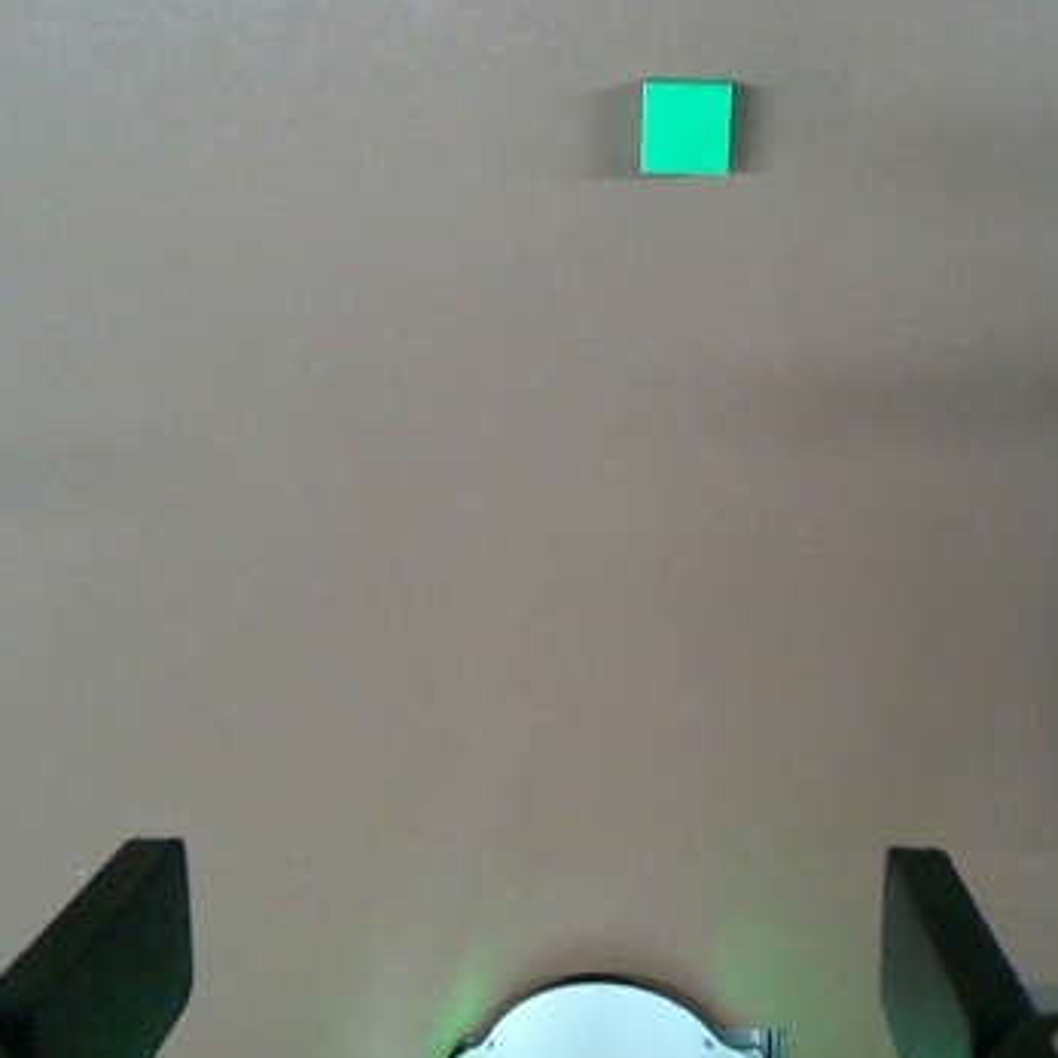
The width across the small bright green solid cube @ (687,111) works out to 3.6 cm.
